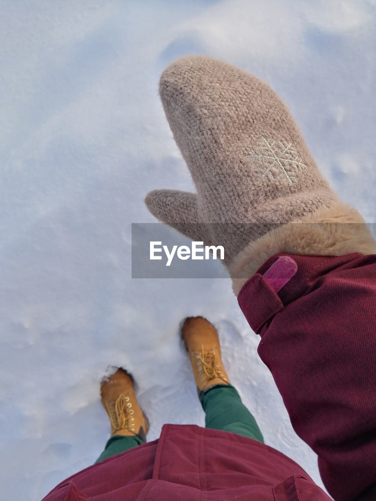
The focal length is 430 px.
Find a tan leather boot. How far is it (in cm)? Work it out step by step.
Position in the image: (203, 352)
Edge pixels: (193, 316), (212, 386)
Span in pixels = √((212 - 193)² + (386 - 316)²) = 73 px
True span ≈ 21.0 cm
Distance from the camera = focal length × true span / span in pixels = 430 × 21.0 / 73 = 123.7 cm
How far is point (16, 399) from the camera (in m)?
1.135
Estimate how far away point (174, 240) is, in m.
1.216
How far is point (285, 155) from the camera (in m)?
0.915
